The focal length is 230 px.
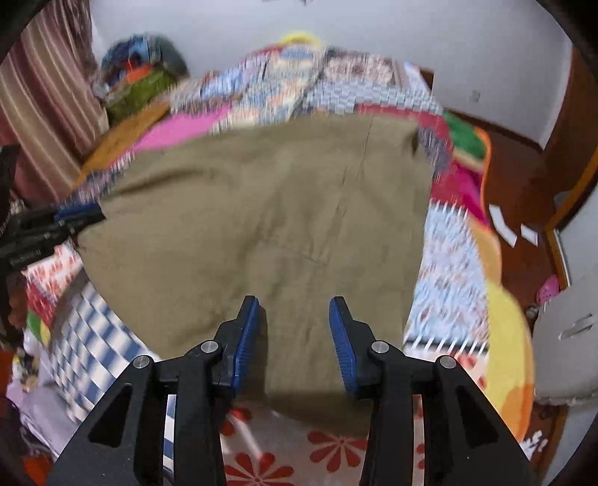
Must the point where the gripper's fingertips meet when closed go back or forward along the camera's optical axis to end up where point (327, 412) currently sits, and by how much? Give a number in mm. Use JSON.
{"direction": "back", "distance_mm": 29}

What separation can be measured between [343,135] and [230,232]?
16.4 centimetres

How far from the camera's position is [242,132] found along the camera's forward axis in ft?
0.803

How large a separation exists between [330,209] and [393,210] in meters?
0.055

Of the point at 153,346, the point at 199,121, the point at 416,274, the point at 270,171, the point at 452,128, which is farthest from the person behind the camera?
the point at 199,121

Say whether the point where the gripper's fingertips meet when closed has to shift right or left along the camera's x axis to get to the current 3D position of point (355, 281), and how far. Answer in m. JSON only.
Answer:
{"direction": "right", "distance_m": 0.041}

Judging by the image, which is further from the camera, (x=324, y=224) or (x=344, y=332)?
(x=324, y=224)

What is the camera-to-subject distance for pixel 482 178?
279mm

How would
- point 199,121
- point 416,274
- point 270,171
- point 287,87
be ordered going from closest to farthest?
1. point 416,274
2. point 270,171
3. point 287,87
4. point 199,121

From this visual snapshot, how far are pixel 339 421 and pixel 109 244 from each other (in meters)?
0.225

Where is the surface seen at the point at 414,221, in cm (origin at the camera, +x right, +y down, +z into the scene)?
(10.5, -2.2, 17.7)

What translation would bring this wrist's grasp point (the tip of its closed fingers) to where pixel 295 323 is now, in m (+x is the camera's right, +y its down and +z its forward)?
(0.001, 0.008, 0.002)

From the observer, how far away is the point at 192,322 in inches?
5.06

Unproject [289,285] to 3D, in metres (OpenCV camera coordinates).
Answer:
(-0.002, 0.024, 0.146)

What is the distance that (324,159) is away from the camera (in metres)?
0.210

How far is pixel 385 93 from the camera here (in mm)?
327

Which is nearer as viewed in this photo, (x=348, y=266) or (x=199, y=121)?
(x=348, y=266)

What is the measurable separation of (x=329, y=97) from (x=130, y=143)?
666 millimetres

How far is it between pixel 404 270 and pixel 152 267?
0.615ft

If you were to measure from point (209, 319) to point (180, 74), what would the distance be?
1962mm

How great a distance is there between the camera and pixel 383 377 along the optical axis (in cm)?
6.0

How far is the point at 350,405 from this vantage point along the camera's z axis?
10.0cm

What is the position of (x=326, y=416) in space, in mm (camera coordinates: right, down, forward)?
(19, 92, 100)

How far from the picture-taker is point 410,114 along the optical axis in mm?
291

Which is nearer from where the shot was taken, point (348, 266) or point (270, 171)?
point (348, 266)

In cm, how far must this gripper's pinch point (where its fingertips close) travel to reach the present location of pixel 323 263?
4.2

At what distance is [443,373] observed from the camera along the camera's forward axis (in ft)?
0.185
